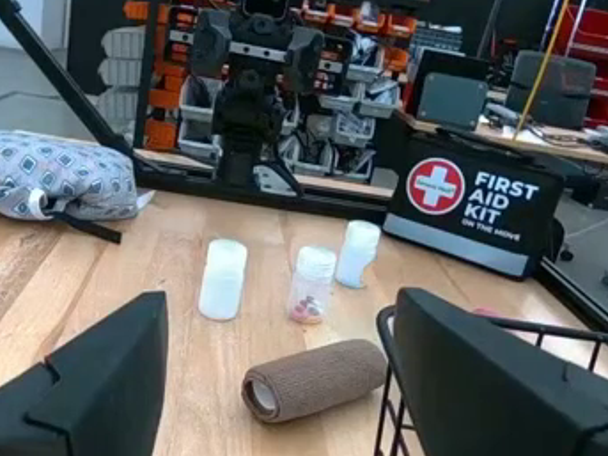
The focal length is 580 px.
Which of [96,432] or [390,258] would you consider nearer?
[96,432]

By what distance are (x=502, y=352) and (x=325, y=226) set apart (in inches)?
26.01

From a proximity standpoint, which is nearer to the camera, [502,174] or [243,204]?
[502,174]

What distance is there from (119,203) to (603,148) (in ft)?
7.84

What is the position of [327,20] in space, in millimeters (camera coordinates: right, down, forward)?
(80, -787, 2183)

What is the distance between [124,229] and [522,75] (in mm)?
3096

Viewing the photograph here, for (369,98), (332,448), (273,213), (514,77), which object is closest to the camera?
(332,448)

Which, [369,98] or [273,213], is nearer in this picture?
[273,213]

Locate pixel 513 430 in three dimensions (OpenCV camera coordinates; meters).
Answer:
(0.025, 0.024, 0.074)

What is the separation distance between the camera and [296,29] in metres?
0.55

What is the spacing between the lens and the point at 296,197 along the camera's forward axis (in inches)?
30.12

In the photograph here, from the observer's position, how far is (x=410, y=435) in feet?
1.29

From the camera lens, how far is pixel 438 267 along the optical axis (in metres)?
0.69

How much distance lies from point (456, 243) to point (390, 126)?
5.806ft

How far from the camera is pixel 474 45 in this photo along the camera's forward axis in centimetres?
491.7

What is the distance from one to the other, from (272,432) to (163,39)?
8.219 feet

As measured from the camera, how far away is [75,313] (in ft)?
1.41

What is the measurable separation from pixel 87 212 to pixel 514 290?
1.548 feet

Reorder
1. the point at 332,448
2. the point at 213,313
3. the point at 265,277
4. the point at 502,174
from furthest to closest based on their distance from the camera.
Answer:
1. the point at 502,174
2. the point at 265,277
3. the point at 213,313
4. the point at 332,448

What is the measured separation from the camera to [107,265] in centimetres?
51.7

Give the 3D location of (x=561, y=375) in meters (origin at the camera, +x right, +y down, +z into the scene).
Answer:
(0.031, 0.018, 0.075)

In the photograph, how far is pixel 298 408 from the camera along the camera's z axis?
0.36 metres

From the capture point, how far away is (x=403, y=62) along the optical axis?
229.5cm
